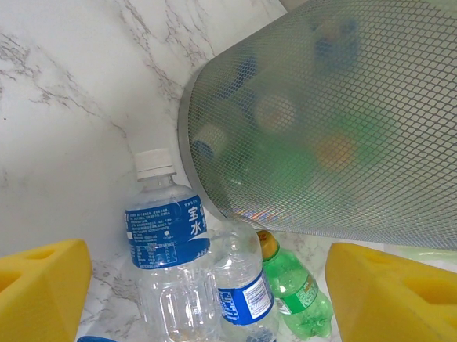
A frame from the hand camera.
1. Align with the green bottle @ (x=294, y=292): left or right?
The green bottle @ (x=294, y=292)? right.
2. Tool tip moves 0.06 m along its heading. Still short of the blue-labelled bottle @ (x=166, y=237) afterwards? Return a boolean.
True
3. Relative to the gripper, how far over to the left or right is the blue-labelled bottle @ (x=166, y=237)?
For the blue-labelled bottle @ (x=166, y=237): 0.031 m left.
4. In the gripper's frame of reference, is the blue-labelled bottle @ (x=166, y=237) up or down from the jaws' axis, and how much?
Move 0.086 m down.
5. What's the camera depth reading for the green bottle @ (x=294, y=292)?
About 0.335 m.
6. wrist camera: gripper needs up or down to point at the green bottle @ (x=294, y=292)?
Camera frame says down.
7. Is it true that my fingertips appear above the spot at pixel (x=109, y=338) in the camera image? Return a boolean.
True.
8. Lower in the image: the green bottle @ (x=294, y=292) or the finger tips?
The green bottle @ (x=294, y=292) is lower in the image.
